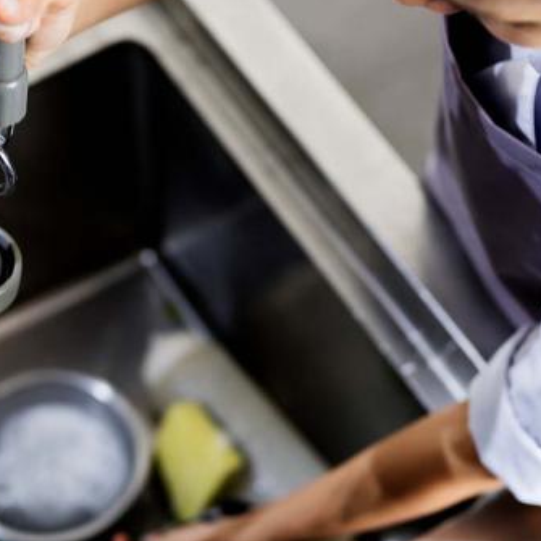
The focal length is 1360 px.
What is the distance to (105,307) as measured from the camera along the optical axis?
1512mm

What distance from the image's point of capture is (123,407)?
137cm

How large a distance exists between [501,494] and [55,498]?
49cm

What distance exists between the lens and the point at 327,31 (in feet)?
4.44

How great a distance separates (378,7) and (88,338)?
18.6 inches

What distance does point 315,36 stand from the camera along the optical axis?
135 cm

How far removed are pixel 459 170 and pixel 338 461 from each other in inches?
16.3

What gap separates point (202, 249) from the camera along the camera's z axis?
142 cm

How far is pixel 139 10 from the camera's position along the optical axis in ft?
4.33

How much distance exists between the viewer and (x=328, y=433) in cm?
137

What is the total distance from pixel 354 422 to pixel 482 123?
1.38 feet

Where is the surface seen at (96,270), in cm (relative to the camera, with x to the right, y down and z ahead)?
(-19, 0, 152)

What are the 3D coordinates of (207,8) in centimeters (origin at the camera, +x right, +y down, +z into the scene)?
(-6, -24, 128)

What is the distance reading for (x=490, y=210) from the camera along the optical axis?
1.05 m

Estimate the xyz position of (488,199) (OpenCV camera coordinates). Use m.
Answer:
(0.17, -0.05, 1.04)

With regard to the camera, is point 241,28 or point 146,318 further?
point 146,318

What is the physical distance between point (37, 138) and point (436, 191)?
0.41m

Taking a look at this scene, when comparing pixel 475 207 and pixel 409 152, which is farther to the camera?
pixel 409 152

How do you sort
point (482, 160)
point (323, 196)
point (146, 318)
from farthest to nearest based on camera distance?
point (146, 318) → point (323, 196) → point (482, 160)

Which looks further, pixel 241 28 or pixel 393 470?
pixel 241 28

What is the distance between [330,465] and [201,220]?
285 mm

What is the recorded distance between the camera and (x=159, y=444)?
4.58 feet

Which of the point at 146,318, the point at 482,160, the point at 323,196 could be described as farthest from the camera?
the point at 146,318
